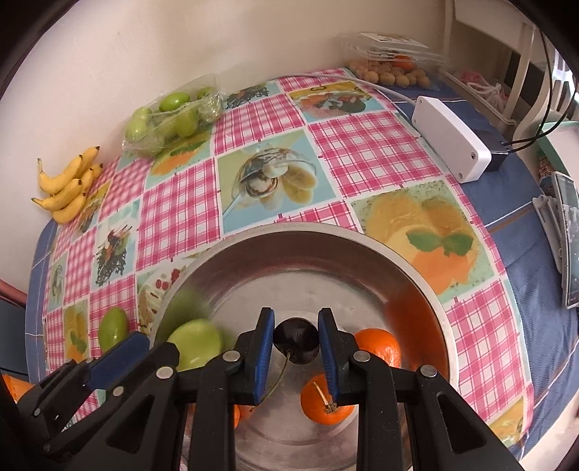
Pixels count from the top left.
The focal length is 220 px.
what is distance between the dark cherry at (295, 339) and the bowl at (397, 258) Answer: 86 mm
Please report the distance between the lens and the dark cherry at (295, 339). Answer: 117 mm
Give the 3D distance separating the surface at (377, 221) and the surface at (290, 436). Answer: 198 mm
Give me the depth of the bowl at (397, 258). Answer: 140 mm
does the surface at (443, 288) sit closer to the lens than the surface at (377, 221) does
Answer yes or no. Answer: yes
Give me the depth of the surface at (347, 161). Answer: 220 mm
